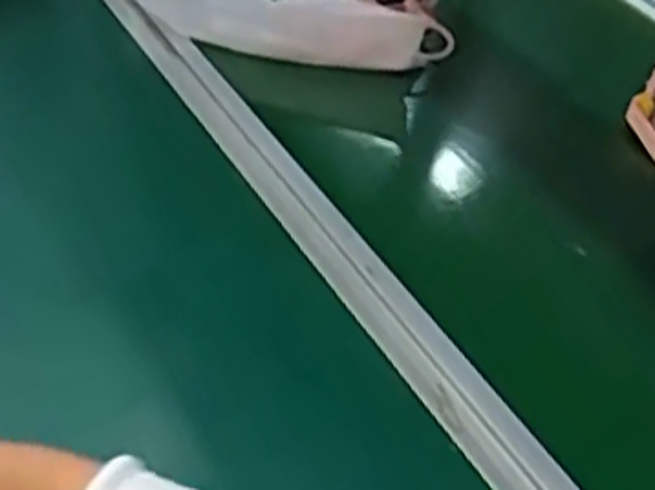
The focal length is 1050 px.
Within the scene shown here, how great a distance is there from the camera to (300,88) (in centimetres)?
82.3

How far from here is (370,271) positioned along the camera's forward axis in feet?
2.164

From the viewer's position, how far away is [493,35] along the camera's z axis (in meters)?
1.201

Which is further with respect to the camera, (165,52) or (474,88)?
(474,88)

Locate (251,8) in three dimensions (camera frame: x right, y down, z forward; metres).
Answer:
(-0.060, -0.188, 0.840)

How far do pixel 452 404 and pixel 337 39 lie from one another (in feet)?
1.162

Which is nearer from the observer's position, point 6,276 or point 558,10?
point 6,276

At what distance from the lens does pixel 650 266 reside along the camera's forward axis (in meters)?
0.900

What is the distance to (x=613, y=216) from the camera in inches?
34.57

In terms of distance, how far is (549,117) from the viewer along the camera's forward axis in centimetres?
124.8

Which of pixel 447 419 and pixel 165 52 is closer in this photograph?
pixel 447 419

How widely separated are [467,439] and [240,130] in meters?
0.267

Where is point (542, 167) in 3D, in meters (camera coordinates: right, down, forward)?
(0.254, -0.092, 1.260)

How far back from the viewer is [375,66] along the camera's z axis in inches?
32.17

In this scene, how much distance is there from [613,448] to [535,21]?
618mm

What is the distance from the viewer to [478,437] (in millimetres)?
572

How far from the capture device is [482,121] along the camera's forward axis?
49.73 inches

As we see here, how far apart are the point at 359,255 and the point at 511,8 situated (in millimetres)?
608

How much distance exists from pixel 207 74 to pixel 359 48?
0.126m

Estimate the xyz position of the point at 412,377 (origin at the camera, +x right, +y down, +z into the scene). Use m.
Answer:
(0.046, 0.072, 0.565)

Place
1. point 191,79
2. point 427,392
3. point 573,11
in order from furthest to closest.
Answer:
point 573,11
point 191,79
point 427,392

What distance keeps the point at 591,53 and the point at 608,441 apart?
0.601 meters

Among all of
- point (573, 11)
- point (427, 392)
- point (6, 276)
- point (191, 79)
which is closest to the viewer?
point (427, 392)
